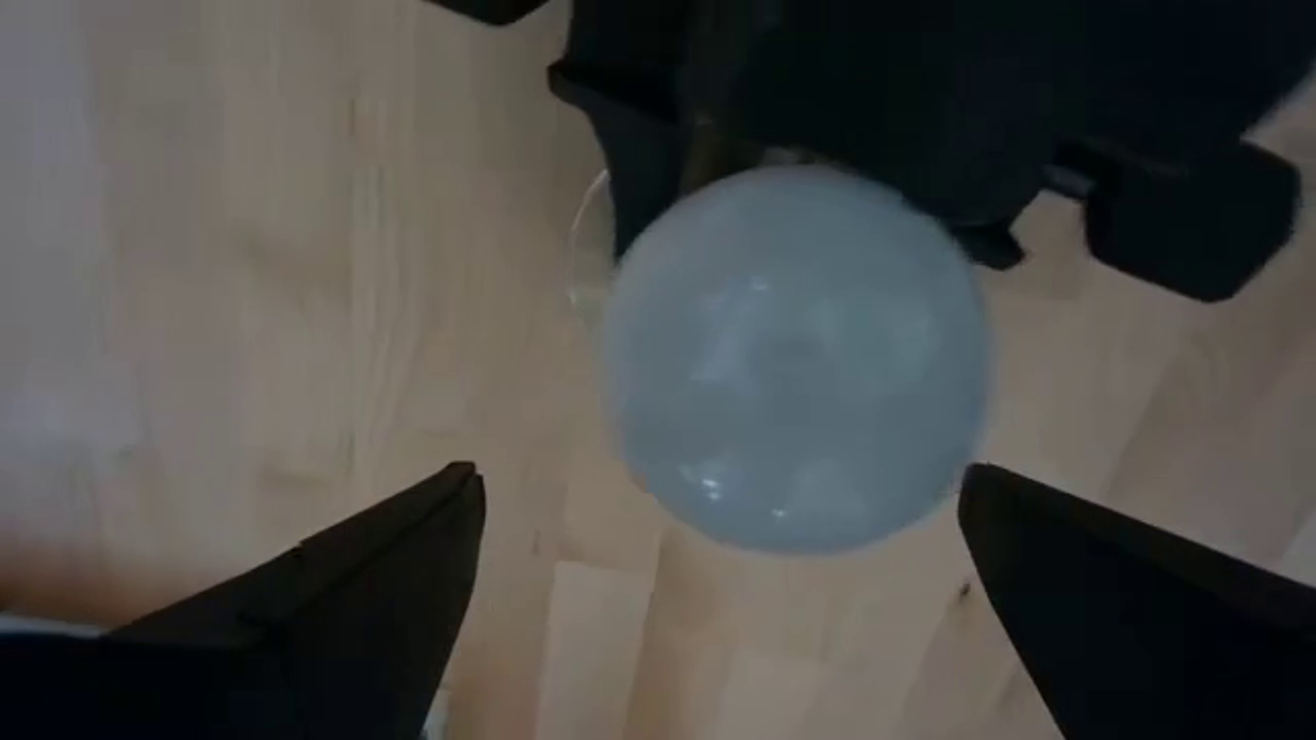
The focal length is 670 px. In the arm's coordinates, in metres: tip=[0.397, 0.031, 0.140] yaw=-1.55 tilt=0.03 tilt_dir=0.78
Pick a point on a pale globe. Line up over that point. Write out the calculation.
Pale globe: at (792, 360)
Where the gripper would land: (724, 492)
Gap right in the picture: about 0.009 m
Gap up in the picture: about 0.025 m
Picture right, in the arm's axes = (cos(yaw), sin(yaw)) = (cos(-1.55), sin(-1.55)) = (0.021, -1.000)
Picture up, in the arm's axes = (-sin(yaw), cos(yaw)) = (1.000, 0.021)
Move = gap right * picture right + gap up * picture up = 0.009 * (0.021, -1.000) + 0.025 * (1.000, 0.021) = (0.025, -0.008) m
New position = tip + move = (0.397, 0.031) + (0.025, -0.008) = (0.422, 0.023) m
Distance to move = sqrt(0.025^2 + (-0.008)^2) = 0.026 m
Lined up already (within 0.02 m)? 0.026 >= 0.02, so no
